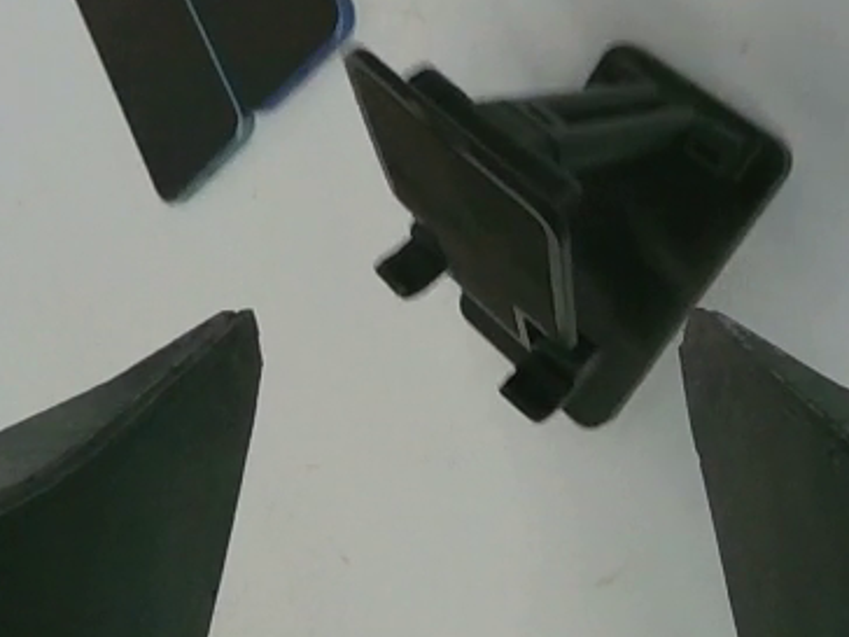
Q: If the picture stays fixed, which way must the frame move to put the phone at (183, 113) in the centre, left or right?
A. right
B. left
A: B. left
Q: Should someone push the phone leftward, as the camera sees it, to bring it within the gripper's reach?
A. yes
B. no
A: B. no
